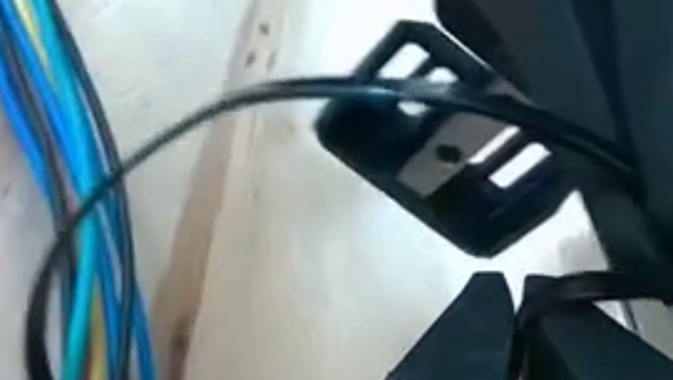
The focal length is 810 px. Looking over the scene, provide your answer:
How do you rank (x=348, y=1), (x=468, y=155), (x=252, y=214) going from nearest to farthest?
(x=468, y=155)
(x=252, y=214)
(x=348, y=1)

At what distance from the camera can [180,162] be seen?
0.193m

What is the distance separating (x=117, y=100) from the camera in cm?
18.9

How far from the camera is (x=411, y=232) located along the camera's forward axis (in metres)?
0.259

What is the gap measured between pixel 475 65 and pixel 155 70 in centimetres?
8.1

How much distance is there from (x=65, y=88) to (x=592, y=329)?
0.127 metres

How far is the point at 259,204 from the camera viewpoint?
20.8 cm

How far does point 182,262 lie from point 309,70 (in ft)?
0.365

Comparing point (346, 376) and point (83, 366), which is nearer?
point (83, 366)

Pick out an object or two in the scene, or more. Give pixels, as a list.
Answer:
- ziptie (204, 115)

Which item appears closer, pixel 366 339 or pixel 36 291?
pixel 36 291

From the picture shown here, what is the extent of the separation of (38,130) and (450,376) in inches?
4.63

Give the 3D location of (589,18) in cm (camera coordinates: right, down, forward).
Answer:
(3.4, -2.3, 10.6)

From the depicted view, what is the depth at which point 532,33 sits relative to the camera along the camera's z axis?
0.376 feet

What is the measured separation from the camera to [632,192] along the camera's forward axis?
0.087m

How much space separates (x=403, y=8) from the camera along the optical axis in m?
0.377

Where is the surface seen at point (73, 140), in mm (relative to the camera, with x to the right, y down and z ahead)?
(-52, -10, 166)

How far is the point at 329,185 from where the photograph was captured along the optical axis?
0.239 m
